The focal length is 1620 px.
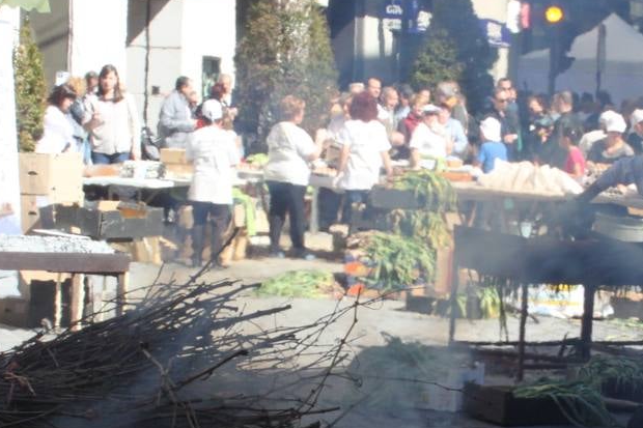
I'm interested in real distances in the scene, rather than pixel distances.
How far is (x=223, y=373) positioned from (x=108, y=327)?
419 mm

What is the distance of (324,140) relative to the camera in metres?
20.0

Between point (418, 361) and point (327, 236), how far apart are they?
8.73 meters

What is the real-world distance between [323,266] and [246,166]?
4.71 m

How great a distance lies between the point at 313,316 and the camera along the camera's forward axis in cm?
1374

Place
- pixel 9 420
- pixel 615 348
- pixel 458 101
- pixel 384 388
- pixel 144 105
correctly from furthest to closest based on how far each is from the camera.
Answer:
pixel 144 105 > pixel 458 101 > pixel 615 348 > pixel 384 388 > pixel 9 420

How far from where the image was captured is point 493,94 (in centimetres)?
2827

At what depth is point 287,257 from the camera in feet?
58.5

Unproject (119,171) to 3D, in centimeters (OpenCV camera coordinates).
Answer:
(-212, -44, 1741)

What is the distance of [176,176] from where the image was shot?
18.4 m

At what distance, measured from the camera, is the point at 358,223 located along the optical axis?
59.4 ft

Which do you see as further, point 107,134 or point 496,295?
point 107,134

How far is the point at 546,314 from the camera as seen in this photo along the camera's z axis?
14754mm

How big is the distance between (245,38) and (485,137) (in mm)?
7348

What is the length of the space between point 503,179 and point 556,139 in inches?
209

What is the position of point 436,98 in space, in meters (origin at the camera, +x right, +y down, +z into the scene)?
(1.54, -1.54, 21.79)

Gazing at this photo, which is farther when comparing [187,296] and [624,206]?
[624,206]

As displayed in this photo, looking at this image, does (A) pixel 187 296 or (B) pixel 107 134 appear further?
(B) pixel 107 134

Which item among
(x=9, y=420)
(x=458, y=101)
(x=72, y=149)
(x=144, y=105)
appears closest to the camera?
(x=9, y=420)

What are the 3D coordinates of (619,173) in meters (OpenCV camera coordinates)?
(1.82, -0.25, 9.84)

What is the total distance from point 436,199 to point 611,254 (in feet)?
17.6

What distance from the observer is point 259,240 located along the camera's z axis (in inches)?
756

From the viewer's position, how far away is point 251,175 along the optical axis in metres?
19.6
